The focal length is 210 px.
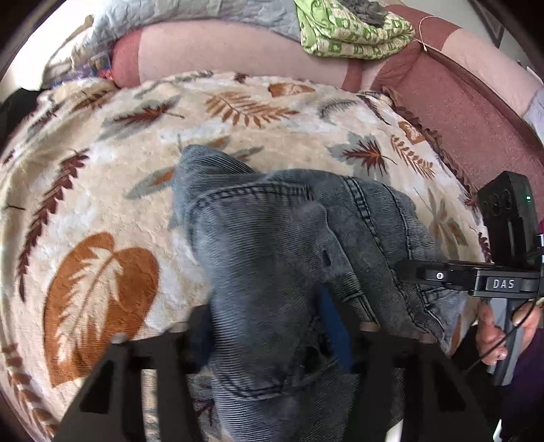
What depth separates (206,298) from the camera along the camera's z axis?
0.437ft

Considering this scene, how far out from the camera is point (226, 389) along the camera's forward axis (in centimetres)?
8.0

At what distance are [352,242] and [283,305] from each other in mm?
67

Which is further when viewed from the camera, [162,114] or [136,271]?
[162,114]

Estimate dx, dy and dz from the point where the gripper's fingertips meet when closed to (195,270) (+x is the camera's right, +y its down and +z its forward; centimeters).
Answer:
(-5.6, -0.8, 1.7)

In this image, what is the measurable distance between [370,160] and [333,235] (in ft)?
0.793

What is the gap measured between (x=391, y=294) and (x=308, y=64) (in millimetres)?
640

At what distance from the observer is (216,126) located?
26.6cm

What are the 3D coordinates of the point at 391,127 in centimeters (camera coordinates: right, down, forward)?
(31.6, -28.1, 43.1)

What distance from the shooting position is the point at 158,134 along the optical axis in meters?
0.235

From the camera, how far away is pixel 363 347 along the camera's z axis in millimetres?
65

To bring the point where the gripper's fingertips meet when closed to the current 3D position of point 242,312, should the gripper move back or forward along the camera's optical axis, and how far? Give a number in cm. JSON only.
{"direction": "back", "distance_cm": 3.7}

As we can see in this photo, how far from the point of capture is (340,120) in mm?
360

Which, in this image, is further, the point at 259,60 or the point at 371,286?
the point at 259,60

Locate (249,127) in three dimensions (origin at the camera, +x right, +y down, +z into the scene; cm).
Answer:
(-3.2, -15.7, 27.8)

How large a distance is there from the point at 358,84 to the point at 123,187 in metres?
0.792

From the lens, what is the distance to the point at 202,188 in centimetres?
12.4

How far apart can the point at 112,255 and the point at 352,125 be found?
44.5cm

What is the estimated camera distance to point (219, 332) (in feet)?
0.296

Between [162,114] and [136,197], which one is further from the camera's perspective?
[162,114]

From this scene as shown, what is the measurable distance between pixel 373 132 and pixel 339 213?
339mm

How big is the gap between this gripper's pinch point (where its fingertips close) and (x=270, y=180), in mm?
75

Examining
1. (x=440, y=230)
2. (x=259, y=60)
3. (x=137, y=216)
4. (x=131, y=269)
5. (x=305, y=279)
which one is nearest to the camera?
(x=305, y=279)

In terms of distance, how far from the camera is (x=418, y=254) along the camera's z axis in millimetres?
154

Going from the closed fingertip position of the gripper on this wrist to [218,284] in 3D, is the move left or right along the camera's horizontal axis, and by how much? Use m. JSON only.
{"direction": "left", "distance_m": 0.027}

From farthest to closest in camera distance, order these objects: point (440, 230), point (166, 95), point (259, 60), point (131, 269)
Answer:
point (259, 60)
point (166, 95)
point (440, 230)
point (131, 269)

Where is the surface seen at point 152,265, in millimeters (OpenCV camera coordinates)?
(-92, 24, 141)
